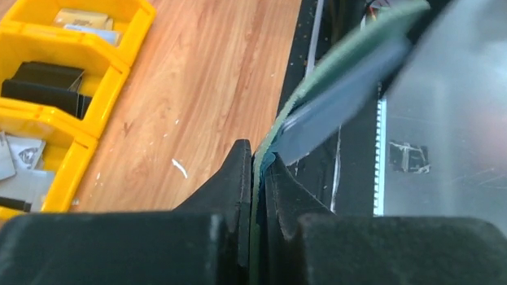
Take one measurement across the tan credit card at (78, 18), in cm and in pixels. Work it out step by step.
True span ≈ 9.0 cm
Opposite edges: (55, 17), (108, 20)
Span in the image = √((108 - 55)² + (20 - 17)²) = 53 px
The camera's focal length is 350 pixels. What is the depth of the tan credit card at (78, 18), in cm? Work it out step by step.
Distance from the camera = focal length × true span / span in the image = 350 × 9.0 / 53 = 59.4 cm
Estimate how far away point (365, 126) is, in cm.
51.7
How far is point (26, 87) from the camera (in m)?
0.474
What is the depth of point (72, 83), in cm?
49.4
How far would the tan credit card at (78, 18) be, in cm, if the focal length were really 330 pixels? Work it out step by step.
Distance from the camera = focal length × true span / span in the image = 330 × 9.0 / 53 = 56.0 cm
